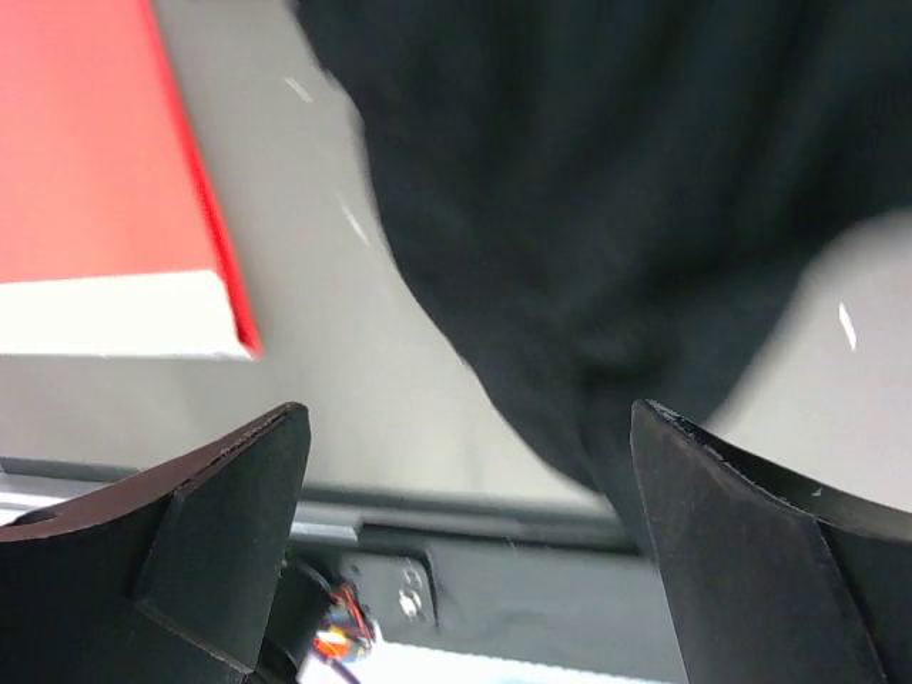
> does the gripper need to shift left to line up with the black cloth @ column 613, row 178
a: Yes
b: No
b
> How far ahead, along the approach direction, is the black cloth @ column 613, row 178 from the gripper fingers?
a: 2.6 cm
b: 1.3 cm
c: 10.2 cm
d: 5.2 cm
c
